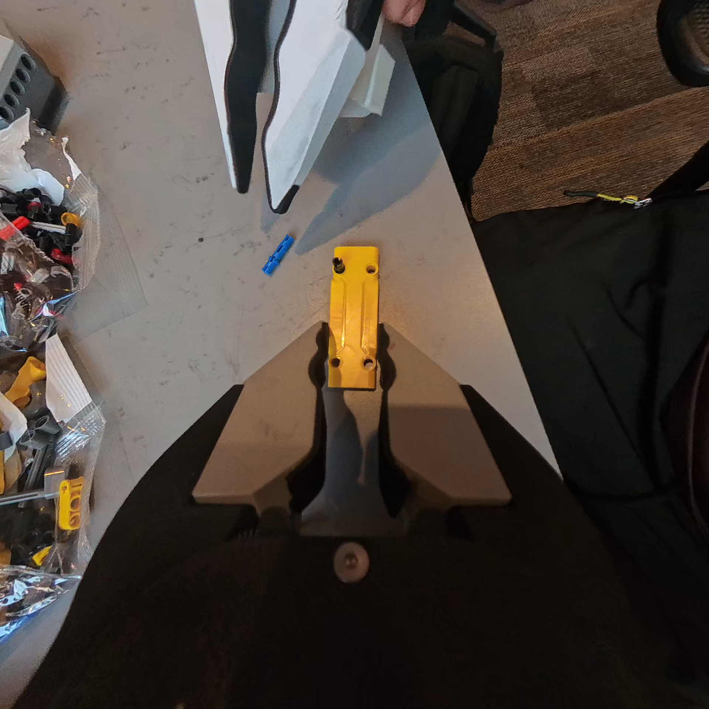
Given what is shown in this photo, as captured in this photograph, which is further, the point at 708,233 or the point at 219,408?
the point at 708,233

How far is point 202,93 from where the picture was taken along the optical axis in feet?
0.596

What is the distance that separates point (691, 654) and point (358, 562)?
329 millimetres

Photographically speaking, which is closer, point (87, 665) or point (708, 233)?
point (87, 665)

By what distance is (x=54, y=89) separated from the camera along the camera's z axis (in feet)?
0.622

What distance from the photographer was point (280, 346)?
0.158 m

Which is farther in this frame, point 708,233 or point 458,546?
point 708,233

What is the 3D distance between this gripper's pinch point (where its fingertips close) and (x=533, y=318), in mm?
177

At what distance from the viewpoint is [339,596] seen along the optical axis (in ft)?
0.150

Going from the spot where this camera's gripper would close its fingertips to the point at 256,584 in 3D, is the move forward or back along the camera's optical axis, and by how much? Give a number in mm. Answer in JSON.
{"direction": "back", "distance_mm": 105}

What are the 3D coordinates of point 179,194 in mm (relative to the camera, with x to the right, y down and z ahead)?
(-102, -93, 174)

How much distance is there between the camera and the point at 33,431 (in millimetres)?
150

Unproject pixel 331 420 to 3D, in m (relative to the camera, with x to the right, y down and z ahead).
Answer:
(-0.012, 0.034, 0.151)

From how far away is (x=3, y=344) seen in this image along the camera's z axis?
0.501ft

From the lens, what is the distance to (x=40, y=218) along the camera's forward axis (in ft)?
0.567

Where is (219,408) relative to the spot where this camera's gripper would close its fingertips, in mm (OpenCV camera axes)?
(-38, 30, -67)

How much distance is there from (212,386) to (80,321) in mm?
88

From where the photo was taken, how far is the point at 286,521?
0.059 metres

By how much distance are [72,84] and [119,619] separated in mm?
295

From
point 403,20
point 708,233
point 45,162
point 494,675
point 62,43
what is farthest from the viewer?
point 708,233

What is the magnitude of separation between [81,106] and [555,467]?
341 millimetres

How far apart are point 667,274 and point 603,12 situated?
4.310ft

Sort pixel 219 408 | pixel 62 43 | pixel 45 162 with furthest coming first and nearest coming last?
pixel 62 43 → pixel 45 162 → pixel 219 408

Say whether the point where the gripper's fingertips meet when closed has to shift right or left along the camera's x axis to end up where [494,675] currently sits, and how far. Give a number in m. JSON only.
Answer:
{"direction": "right", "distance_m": 0.019}

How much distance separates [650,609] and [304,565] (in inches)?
12.56

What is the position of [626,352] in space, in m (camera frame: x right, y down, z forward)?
(0.212, -0.002, 0.233)

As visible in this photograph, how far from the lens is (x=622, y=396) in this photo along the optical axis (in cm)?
23.3
